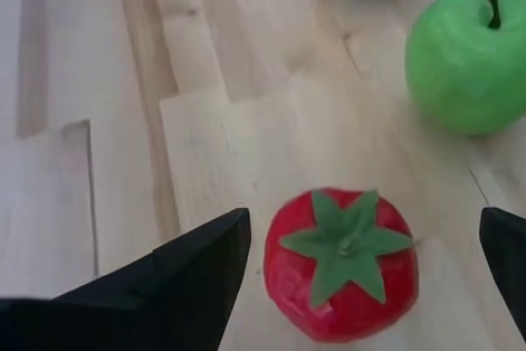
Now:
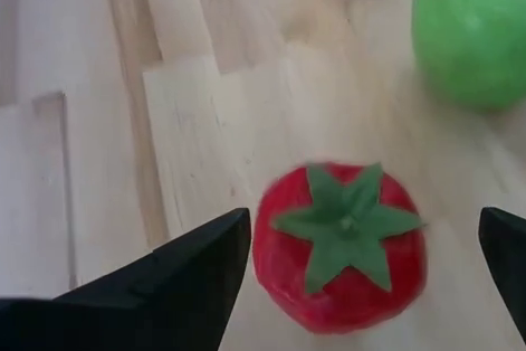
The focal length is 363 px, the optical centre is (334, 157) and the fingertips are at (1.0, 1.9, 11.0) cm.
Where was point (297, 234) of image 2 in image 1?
[303, 253]
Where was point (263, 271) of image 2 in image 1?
[272, 285]
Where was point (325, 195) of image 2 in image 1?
[328, 218]
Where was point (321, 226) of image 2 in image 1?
[324, 246]
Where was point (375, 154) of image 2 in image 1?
[373, 178]
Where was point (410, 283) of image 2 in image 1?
[402, 297]
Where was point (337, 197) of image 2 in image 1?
[339, 220]
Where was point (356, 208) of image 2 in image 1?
[355, 230]
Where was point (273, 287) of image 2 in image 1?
[282, 301]
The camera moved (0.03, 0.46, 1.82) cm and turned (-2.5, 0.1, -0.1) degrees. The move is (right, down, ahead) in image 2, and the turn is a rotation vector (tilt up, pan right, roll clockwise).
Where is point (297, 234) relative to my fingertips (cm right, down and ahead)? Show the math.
In image 1: (303, 253)
Lens distortion: small
Corrected for the turn = (303, 253) rotated by (2.5, -0.1, 0.1) degrees = (303, 236)
Parallax in x = 303 - 297 = 6 px, too small to triangulate
Depth ≈ 11.5 cm
Right of the camera = (x - centre x) * depth / focal length = (297 - 334) * 11.5 / 363 = -1.2 cm
Down from the camera = (y - centre y) * depth / focal length = (234 - 157) * 11.5 / 363 = 2.4 cm
From the fingertips = (right, down, depth) - fingertips = (-1.2, 2.4, 11.5) - (1.0, 1.9, 11.0) = (-2.2, 0.5, 0.5) cm
Would closing now pinch that exact spot? maybe
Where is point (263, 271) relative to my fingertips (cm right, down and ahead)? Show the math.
In image 1: (272, 285)
Lens distortion: small
Corrected for the turn = (272, 285) rotated by (2.5, -0.1, 0.1) degrees = (272, 267)
Parallax in x = 272 - 263 = 9 px, too small to triangulate
Depth ≈ 11.9 cm
Right of the camera = (x - centre x) * depth / focal length = (263 - 334) * 11.9 / 363 = -2.3 cm
Down from the camera = (y - centre y) * depth / focal length = (271 - 157) * 11.9 / 363 = 3.7 cm
From the fingertips = (right, down, depth) - fingertips = (-2.3, 3.7, 11.9) - (1.0, 1.9, 11.0) = (-3.3, 1.8, 0.9) cm
Would closing now pinch that exact spot? no
